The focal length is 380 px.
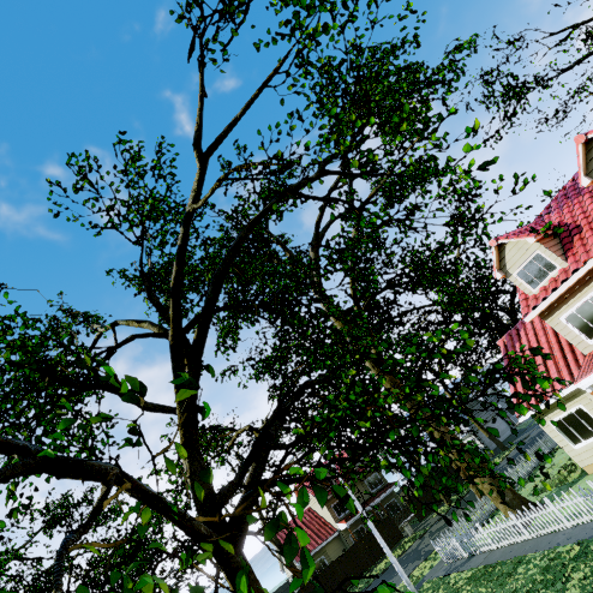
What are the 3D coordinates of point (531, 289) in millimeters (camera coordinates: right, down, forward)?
(9990, -389, 17564)

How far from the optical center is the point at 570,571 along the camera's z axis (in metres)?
13.3

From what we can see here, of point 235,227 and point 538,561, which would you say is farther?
point 235,227

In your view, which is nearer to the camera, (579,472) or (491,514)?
(579,472)

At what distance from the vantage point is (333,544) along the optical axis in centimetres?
4146

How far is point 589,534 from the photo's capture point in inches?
568

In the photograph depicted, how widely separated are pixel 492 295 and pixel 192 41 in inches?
1474

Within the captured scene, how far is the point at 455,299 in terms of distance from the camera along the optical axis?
26139 millimetres

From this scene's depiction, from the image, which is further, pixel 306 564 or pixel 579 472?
pixel 579 472

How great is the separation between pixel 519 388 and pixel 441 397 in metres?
20.2

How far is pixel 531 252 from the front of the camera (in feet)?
55.9

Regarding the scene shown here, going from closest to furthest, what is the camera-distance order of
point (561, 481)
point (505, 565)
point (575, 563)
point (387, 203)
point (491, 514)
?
point (575, 563) → point (505, 565) → point (561, 481) → point (491, 514) → point (387, 203)

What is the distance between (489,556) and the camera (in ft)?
62.2

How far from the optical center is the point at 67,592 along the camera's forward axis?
60.2 feet

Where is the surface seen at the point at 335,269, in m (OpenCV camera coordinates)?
(0.74, -0.58, 7.84)

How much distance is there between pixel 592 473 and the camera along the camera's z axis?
19.1 m

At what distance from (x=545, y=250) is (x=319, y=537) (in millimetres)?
37214

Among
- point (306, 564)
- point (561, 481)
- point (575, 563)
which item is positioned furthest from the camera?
point (561, 481)

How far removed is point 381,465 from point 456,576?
62.4ft

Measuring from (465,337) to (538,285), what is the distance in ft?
53.4

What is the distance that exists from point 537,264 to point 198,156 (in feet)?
53.1

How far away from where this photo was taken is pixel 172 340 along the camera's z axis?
638 cm

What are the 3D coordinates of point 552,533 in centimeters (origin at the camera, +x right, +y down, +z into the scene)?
(978, 907, 1655)
